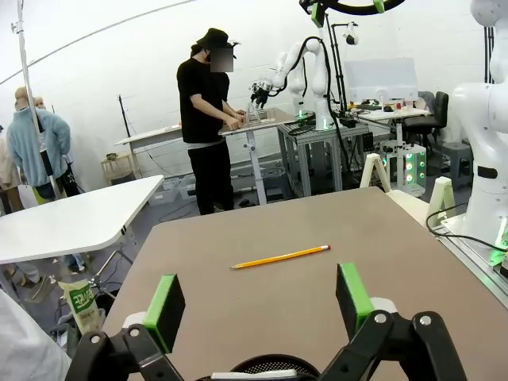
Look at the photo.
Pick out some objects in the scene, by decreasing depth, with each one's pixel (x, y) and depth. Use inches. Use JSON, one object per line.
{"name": "wooden stool", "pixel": [120, 169], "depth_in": 148.3}
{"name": "clear plastic bin", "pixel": [167, 193], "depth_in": 147.4}
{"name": "clear plastic bin", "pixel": [187, 184], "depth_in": 147.3}
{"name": "white table", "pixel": [141, 140], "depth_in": 123.9}
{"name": "black office chair", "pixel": [423, 126], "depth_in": 111.4}
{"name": "white table", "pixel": [277, 117], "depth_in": 92.3}
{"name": "gray stool", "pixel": [456, 152], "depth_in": 91.6}
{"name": "white monitor", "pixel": [382, 80], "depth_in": 83.4}
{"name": "white table", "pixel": [378, 116], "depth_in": 82.7}
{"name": "green and white bag", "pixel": [78, 295], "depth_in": 56.5}
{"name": "white table", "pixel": [95, 220], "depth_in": 33.6}

